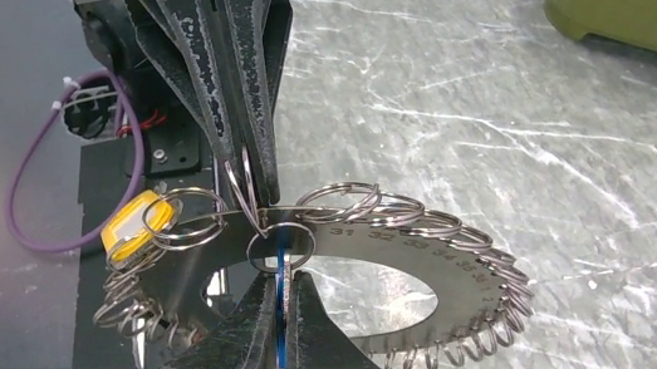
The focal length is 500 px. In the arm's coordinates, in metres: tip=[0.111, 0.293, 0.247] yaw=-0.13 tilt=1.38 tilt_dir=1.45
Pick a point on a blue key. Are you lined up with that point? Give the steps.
Blue key: pixel (280, 280)
Where the gripper would land if lowered straight down: (284, 282)
Error right in the image ≈ 0.001 m
Error up in the image ≈ -0.006 m
Image right, in the arm's axes = (cos(yaw), sin(yaw)) = (cos(-0.13), sin(-0.13)) = (0.992, -0.130)
Image up, in the arm's axes = (-sin(yaw), cos(yaw)) = (0.130, 0.992)
Move = error right × image right + error up × image up = 0.001 × (0.992, -0.130) + (-0.006) × (0.130, 0.992) = (0.000, -0.006) m
New position = tip + move = (0.111, 0.293) + (0.000, -0.006) = (0.111, 0.287) m
Length of the move = √(0.000² + (-0.006)²) = 0.006 m
Lined up (within 0.02 m)? 0.006 < 0.02, so yes
